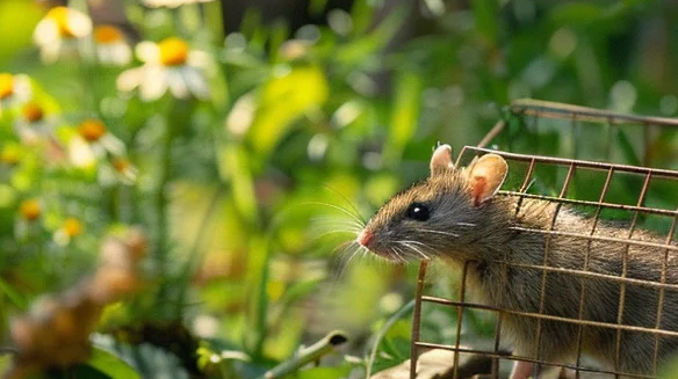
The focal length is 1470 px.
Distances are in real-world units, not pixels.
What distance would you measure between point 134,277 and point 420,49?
83.0 inches

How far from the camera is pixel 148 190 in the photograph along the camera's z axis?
12.3 feet

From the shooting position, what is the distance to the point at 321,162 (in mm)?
4180

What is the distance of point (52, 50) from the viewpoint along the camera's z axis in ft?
10.8

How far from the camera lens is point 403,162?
3829 millimetres

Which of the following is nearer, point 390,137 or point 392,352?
point 392,352

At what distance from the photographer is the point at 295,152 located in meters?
4.08

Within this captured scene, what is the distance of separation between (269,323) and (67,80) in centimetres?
103

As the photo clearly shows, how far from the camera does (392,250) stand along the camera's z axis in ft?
8.14

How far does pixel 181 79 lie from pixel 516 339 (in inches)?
44.3

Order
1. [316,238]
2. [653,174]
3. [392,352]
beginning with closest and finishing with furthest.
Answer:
[653,174] < [392,352] < [316,238]

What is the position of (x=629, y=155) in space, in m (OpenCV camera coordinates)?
(0.63, -0.07, 3.17)

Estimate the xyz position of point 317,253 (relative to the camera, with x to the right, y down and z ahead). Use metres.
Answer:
(-0.05, 0.16, 3.62)

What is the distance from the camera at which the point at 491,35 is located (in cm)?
340

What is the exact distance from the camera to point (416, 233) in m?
2.46

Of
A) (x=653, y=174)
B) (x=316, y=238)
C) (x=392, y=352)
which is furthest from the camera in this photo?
(x=316, y=238)

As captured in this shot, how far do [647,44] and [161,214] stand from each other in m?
2.74

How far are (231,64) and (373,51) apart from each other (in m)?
0.38

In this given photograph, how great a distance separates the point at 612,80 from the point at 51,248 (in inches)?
70.4

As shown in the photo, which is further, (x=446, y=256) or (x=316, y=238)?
(x=316, y=238)

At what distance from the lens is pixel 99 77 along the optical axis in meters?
3.69

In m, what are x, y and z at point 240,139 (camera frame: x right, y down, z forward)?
(-0.23, -0.12, 3.45)

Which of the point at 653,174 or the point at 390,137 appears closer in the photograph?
the point at 653,174
